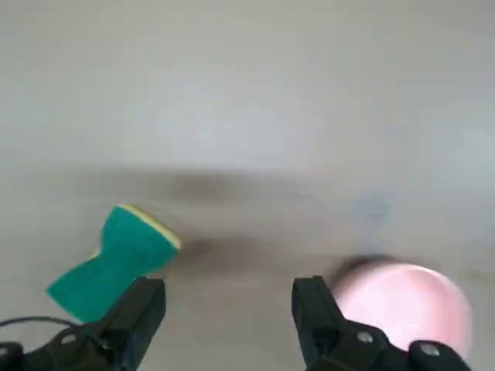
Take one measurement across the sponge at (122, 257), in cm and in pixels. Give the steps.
Actual size ≈ 11.7 cm
Opposite edges: (74, 317), (155, 218)
Size in pixels = sqrt((155 - 74)^2 + (317 - 218)^2) = 128 px
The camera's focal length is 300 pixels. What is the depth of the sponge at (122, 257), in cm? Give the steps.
Distance from the camera = focal length * actual size / size in pixels = 300 * 11.7 / 128 = 27.4 cm
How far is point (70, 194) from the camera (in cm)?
27.9
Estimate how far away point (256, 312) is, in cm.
31.6
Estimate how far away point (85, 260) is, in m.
0.29
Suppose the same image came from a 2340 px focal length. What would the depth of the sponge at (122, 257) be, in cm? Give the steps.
Distance from the camera = focal length * actual size / size in pixels = 2340 * 11.7 / 128 = 213.9 cm
